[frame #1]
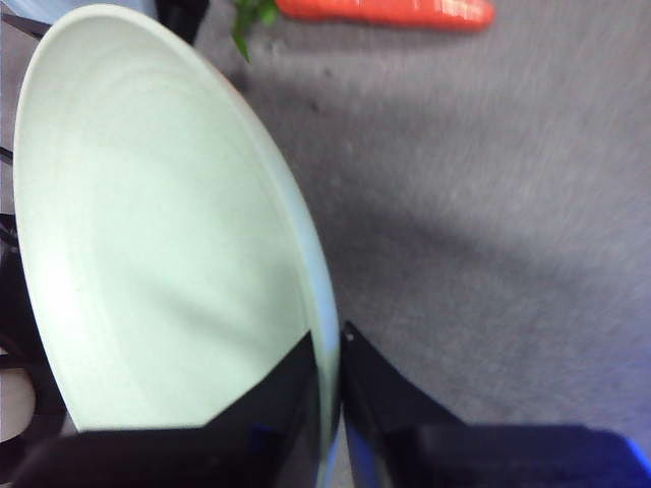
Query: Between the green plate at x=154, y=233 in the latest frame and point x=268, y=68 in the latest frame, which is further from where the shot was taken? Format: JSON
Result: {"value": "point x=268, y=68 in the latest frame"}
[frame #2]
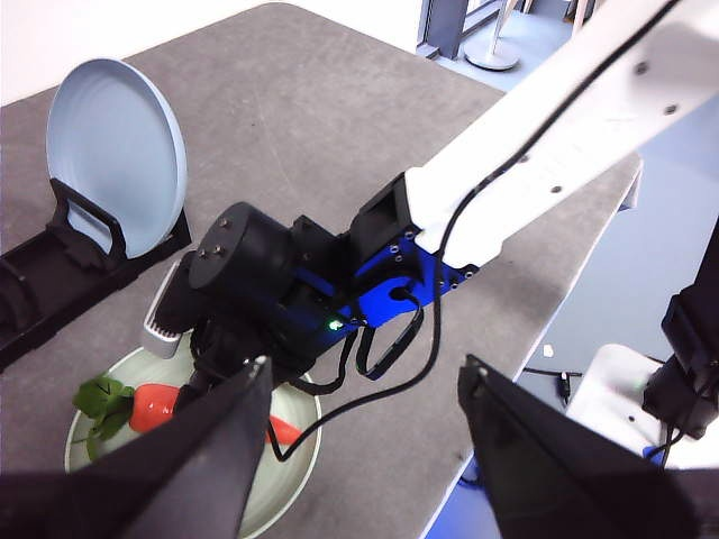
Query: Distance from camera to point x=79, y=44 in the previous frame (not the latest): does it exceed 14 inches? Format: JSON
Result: {"value": false}
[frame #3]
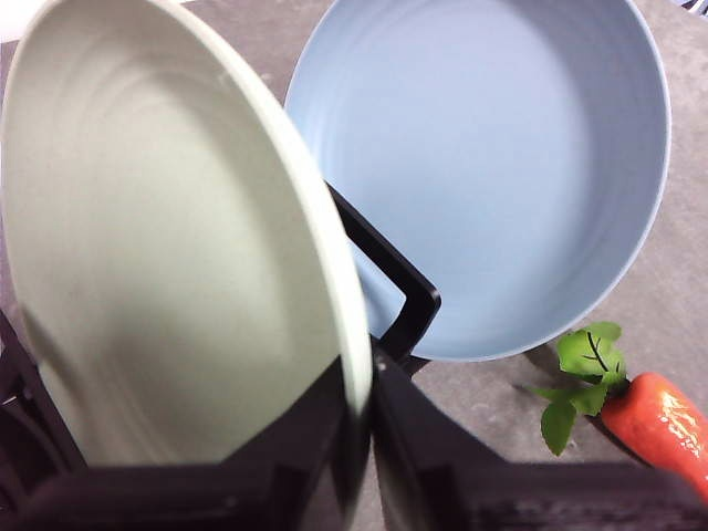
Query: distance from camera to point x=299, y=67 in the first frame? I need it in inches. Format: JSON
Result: {"value_in": 12.6}
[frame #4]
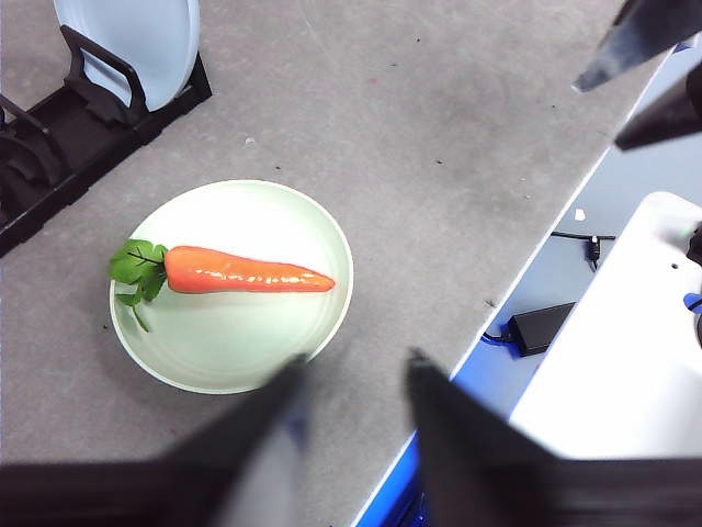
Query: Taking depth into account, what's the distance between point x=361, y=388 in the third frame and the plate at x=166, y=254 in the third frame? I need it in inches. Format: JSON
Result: {"value_in": 3.8}
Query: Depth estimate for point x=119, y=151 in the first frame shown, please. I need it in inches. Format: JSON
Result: {"value_in": 7.3}
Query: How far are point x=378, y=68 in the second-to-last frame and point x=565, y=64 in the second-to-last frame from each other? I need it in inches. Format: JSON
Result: {"value_in": 3.7}
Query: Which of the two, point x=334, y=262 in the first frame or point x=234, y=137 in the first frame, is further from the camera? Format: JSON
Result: {"value": "point x=334, y=262 in the first frame"}
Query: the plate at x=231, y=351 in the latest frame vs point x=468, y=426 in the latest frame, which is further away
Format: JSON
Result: {"value": "plate at x=231, y=351 in the latest frame"}
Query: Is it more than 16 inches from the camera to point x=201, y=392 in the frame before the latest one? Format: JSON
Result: {"value": false}
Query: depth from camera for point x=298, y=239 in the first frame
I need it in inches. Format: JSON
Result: {"value_in": 4.0}
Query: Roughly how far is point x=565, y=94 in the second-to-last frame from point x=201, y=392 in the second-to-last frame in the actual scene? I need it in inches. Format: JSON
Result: {"value_in": 7.5}
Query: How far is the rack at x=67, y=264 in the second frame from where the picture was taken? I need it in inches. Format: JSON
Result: {"value_in": 21.6}
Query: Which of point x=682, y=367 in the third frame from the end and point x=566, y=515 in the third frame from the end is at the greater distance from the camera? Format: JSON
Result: {"value": "point x=682, y=367 in the third frame from the end"}
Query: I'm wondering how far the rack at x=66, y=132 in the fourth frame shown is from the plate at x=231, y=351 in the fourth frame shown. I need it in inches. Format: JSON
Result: {"value_in": 12.1}
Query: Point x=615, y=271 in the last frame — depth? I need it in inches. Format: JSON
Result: {"value_in": 17.2}
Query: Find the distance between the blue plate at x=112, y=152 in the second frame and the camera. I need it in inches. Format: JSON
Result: {"value_in": 20.9}
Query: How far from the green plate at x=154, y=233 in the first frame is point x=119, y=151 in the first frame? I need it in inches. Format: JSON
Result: {"value_in": 1.4}
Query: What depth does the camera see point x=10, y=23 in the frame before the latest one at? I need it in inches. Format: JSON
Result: {"value_in": 17.5}
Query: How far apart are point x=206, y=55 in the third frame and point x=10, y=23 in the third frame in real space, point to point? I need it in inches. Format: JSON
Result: {"value_in": 18.1}
